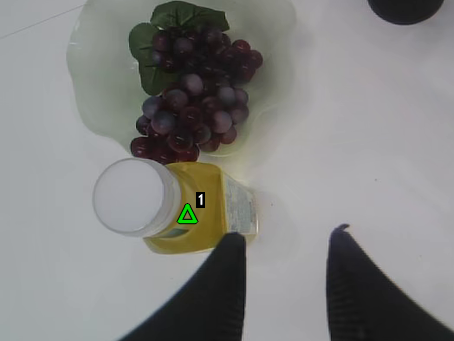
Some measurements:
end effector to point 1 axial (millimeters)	114
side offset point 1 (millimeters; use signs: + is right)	-55
